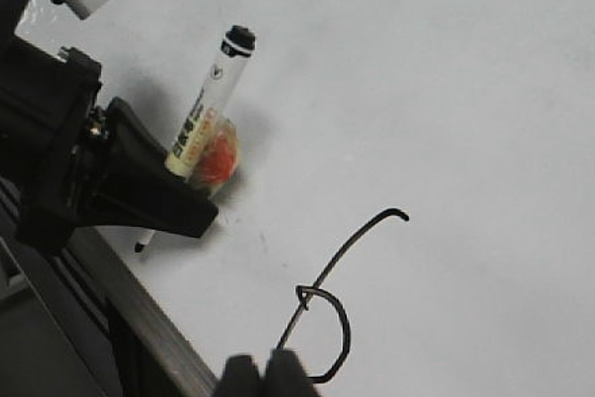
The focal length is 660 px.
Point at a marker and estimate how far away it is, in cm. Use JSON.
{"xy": [239, 41], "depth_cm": 30.1}
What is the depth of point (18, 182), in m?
0.317
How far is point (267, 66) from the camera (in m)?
0.382
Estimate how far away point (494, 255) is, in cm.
29.1
